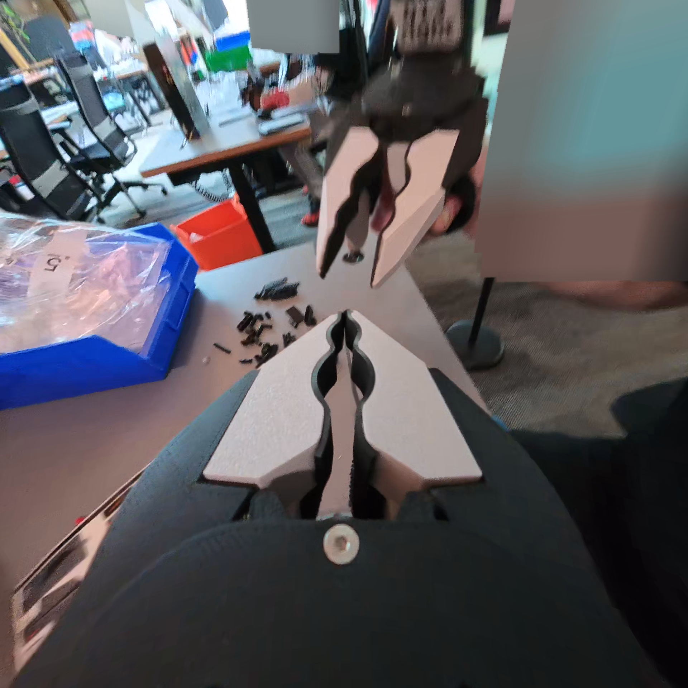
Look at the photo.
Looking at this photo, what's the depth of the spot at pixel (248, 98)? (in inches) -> 56.6in
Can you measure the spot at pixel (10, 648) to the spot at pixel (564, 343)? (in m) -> 1.459m
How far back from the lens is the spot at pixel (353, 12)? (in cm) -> 112.6cm
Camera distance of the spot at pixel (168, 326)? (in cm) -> 36.2cm
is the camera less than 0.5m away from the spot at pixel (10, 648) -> Yes
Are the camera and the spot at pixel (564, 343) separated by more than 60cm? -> Yes
